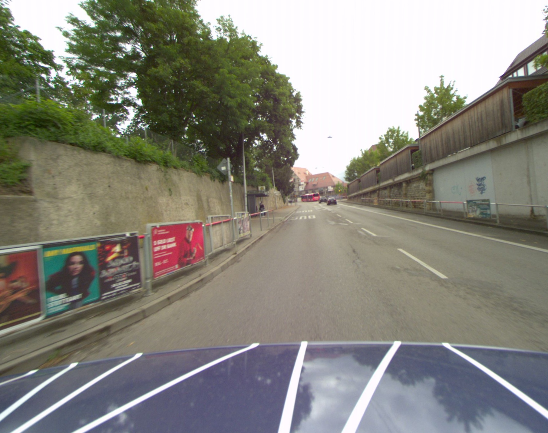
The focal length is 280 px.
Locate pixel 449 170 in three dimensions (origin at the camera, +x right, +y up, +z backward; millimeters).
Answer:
(12269, 3180, -17726)

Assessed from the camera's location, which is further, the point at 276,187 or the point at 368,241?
the point at 276,187

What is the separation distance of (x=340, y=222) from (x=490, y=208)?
8522 millimetres

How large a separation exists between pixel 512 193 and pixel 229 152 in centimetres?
3020

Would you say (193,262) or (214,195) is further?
(214,195)

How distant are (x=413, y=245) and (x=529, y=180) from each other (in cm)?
767

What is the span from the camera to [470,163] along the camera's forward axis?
15.2 meters

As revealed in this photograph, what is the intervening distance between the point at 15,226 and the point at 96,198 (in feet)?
8.26

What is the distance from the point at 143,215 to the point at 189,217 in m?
3.88

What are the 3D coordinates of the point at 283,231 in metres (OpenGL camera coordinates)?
(0.66, -0.83, -15.67)

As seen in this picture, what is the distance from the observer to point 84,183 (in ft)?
28.6

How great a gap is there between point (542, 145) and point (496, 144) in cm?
236

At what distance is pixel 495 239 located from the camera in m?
8.95

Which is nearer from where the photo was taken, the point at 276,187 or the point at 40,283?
the point at 40,283

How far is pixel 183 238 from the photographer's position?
5837 mm

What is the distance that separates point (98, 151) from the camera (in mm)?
9353

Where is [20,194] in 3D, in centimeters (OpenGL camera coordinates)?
(-569, 52, -697)

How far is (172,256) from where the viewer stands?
5.41m

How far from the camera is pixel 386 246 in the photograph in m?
8.79

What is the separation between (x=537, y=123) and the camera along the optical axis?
10245 mm

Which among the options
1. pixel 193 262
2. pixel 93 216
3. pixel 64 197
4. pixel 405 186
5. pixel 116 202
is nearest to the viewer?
pixel 193 262

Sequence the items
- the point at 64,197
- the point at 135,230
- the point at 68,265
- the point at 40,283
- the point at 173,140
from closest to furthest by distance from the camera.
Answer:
the point at 40,283
the point at 68,265
the point at 64,197
the point at 135,230
the point at 173,140

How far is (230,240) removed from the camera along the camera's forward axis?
8944 mm
